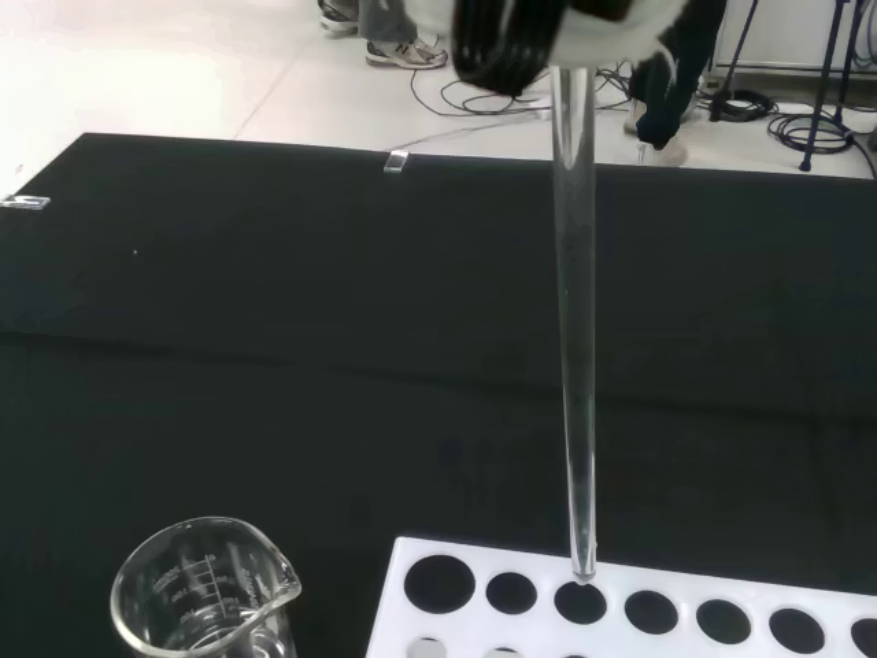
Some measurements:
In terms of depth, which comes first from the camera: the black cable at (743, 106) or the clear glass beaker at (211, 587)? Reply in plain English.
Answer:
Out of the black cable at (743, 106) and the clear glass beaker at (211, 587), closest to the camera is the clear glass beaker.
